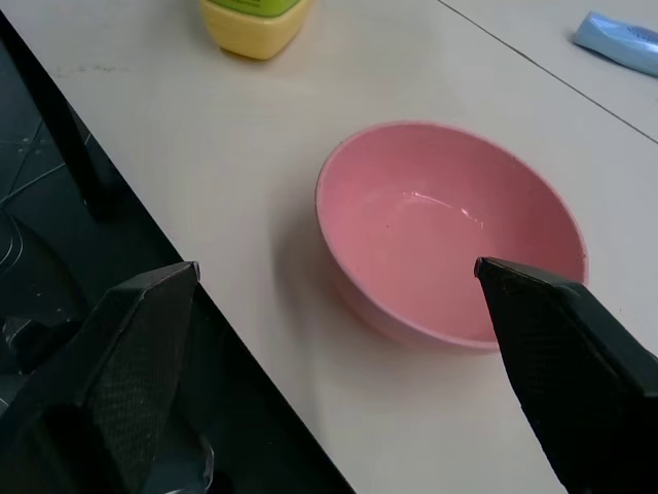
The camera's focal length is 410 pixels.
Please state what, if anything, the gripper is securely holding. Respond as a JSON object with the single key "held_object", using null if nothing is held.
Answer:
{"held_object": null}
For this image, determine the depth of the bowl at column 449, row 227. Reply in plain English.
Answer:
25.2 centimetres from the camera.
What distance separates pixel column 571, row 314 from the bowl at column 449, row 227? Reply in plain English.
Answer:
Around 18.9 centimetres, point to point.
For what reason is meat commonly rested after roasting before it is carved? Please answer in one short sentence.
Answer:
Resting helps the meat retain its juices when it is carved.
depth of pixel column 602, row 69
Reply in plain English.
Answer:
Somewhere near 40.8 centimetres.
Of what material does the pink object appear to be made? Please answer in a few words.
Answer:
Apparently smooth, glossy plastic.
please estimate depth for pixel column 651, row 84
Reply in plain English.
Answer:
The camera is 40.5 centimetres from pixel column 651, row 84.
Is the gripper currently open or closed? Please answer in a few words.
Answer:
The gripper is open.
